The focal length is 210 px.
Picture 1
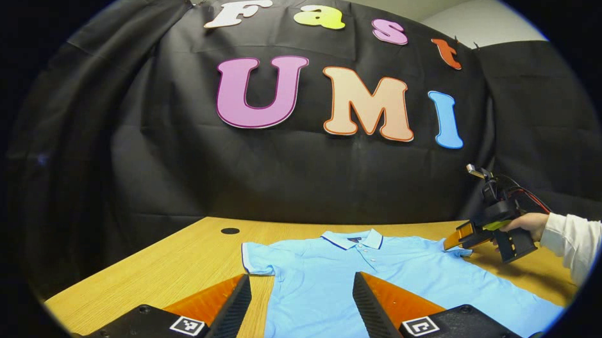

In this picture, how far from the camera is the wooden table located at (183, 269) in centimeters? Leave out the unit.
26.8
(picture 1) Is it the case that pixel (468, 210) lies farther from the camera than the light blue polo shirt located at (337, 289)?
Yes
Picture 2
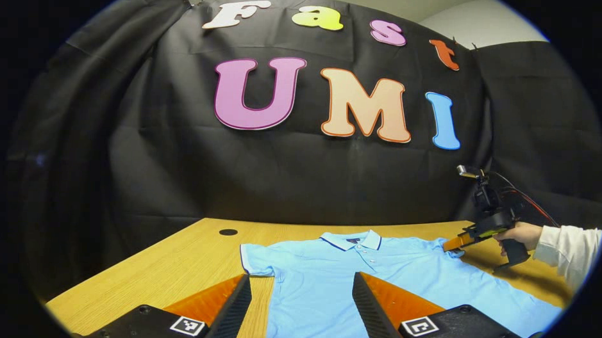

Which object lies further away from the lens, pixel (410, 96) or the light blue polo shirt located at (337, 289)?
pixel (410, 96)
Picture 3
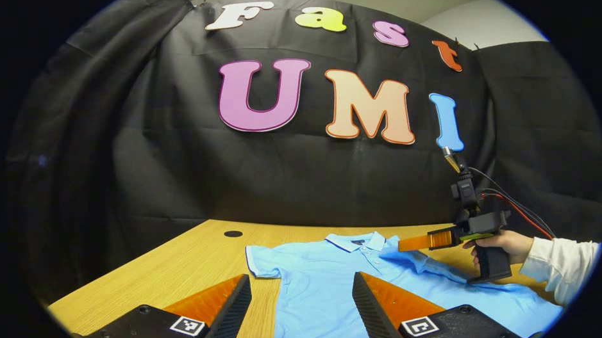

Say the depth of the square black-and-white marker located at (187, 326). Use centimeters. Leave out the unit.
5.2
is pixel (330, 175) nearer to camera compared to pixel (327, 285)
No
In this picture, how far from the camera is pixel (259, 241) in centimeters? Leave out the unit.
47.7
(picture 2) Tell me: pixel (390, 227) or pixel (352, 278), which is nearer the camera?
pixel (352, 278)
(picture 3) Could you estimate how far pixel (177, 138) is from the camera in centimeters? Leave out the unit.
63.2
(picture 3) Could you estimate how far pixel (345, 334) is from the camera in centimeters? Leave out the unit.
15.1
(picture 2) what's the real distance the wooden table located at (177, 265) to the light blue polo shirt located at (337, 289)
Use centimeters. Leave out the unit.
28.6
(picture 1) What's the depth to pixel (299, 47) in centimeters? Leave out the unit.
64.6
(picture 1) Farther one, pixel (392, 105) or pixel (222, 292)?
pixel (392, 105)
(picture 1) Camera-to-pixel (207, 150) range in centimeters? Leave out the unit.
63.8
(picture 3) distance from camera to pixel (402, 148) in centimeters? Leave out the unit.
65.7
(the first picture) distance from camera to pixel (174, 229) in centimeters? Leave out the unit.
62.4
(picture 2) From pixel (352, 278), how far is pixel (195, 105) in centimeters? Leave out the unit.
73.8
